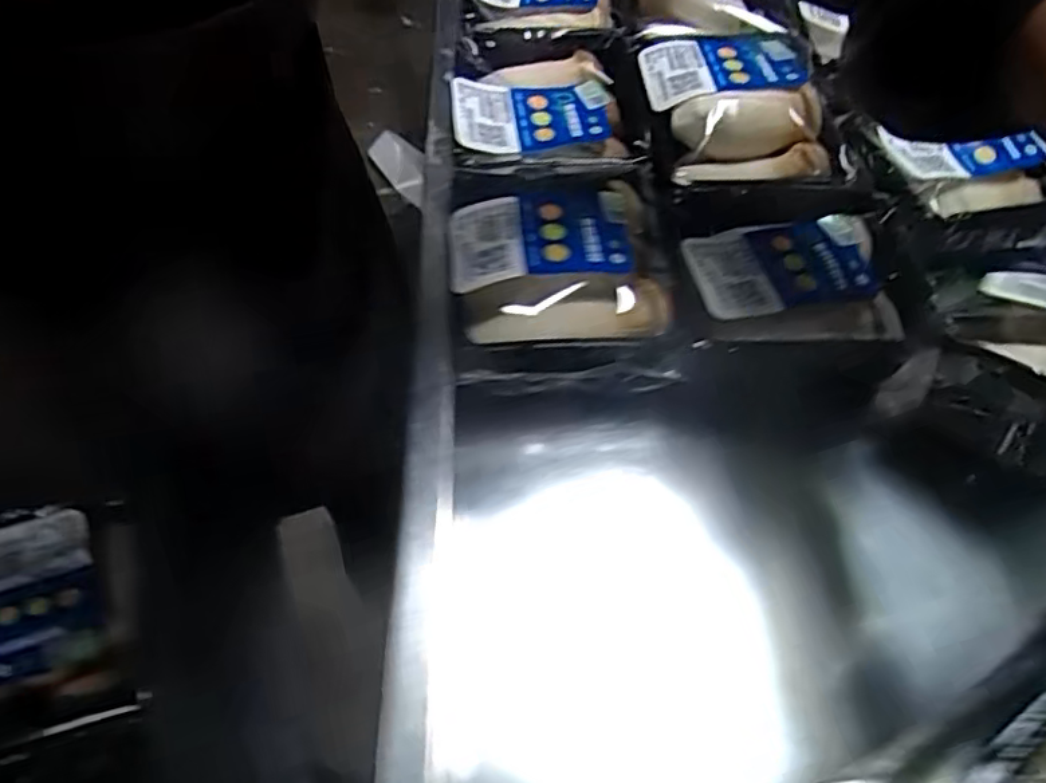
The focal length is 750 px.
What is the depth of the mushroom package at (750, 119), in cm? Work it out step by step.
Edges: (649, 108), (823, 108)
True size ≈ 11.1 cm
Apparent size = 823 - 649 = 174 px
Depth = focal length * true size / apparent size = 750 * 11.1 / 174 = 47.8 cm
